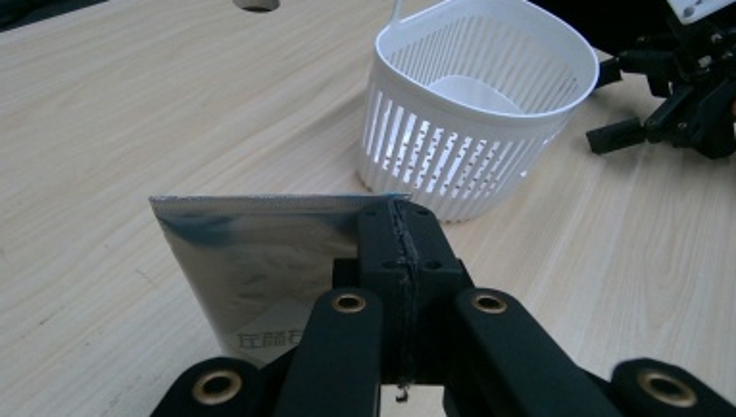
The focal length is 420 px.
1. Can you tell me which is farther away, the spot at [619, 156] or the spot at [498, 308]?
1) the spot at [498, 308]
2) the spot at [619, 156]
2)
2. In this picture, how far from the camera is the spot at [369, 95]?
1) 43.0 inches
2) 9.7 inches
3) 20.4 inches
2)
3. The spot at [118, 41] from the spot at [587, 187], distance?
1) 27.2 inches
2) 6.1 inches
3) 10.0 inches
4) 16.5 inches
4)
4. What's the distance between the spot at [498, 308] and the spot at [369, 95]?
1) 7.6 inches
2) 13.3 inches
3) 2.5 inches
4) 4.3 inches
1)
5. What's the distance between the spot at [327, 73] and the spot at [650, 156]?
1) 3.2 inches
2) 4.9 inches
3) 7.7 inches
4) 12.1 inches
4)
